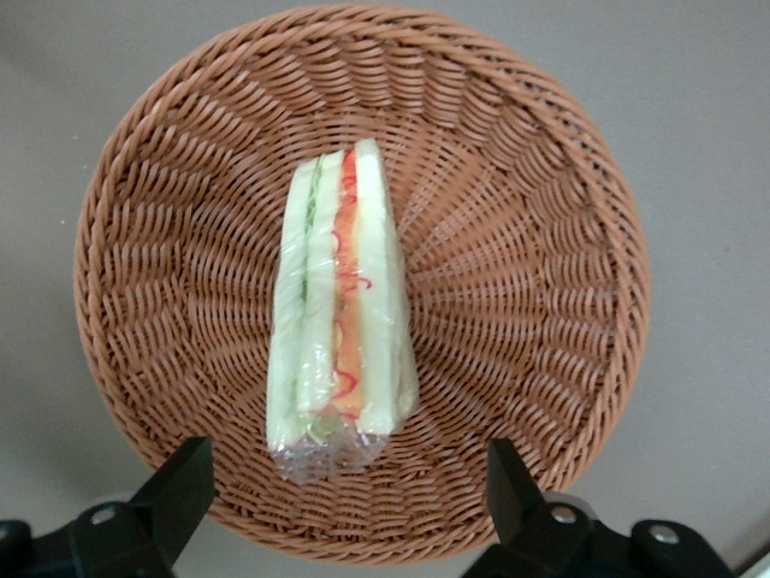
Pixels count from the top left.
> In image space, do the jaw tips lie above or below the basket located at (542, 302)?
The jaw tips appear below the basket located at (542, 302) in the image.
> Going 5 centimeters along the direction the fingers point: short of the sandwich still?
No.
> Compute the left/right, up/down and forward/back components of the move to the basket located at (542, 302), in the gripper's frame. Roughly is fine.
It's 10 centimeters right, 3 centimeters up and 12 centimeters forward in the gripper's frame.
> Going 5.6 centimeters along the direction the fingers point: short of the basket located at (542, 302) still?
Yes.
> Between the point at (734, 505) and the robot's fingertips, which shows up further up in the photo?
The robot's fingertips are further up in the photo.
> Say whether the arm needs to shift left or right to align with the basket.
Right.
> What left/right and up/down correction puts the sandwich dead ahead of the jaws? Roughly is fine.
1 centimeter left, 4 centimeters up.
